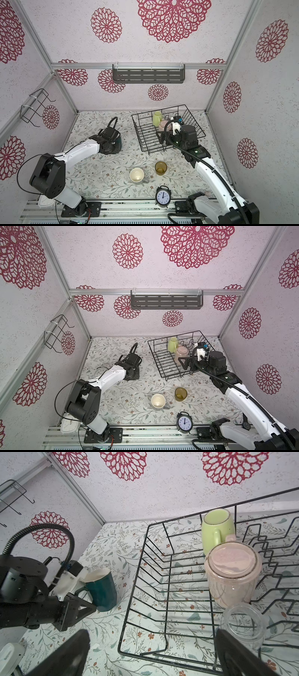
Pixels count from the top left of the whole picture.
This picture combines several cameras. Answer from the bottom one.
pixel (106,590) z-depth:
39.1 centimeters
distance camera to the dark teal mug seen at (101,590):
38.3 centimeters
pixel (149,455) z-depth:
45.4 centimeters
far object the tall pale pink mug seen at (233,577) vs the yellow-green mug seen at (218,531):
the yellow-green mug
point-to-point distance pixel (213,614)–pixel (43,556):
77.7 centimeters
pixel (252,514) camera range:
41.8 centimeters
